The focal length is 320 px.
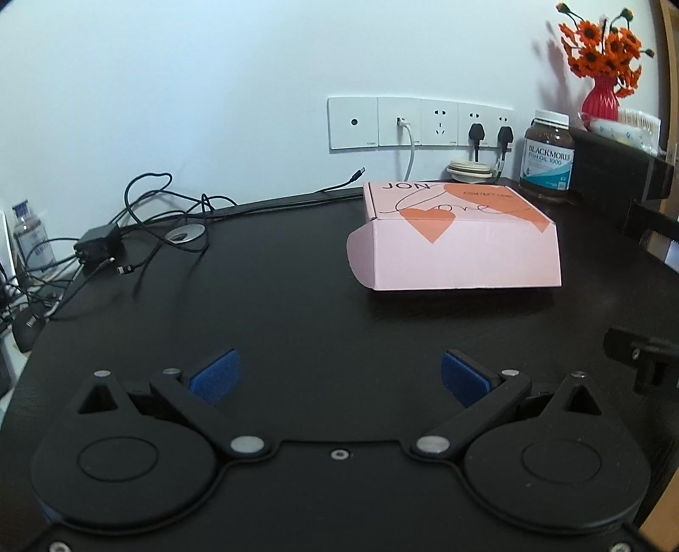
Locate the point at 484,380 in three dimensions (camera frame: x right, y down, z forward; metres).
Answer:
(0.051, 0.036, 0.100)

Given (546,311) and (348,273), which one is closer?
(546,311)

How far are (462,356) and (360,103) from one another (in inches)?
18.67

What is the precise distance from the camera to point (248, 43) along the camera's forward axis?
37.8 centimetres

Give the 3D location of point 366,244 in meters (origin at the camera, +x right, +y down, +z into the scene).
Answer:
(0.021, -0.026, 0.253)

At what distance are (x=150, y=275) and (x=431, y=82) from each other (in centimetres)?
54.9

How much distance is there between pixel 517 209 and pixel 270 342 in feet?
0.823

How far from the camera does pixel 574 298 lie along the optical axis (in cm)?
24.2

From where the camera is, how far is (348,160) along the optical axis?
51.9cm

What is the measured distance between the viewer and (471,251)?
0.239 metres

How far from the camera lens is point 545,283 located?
0.770 feet

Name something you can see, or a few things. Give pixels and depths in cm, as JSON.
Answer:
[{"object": "pink box", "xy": [458, 238], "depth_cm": 24.1}]

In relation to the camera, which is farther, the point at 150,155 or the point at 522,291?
the point at 150,155

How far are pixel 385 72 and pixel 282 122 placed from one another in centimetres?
19.8

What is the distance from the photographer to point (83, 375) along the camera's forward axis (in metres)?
0.180

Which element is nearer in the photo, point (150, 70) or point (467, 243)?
point (467, 243)

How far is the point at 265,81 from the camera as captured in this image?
41.8cm

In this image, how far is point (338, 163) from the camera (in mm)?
516
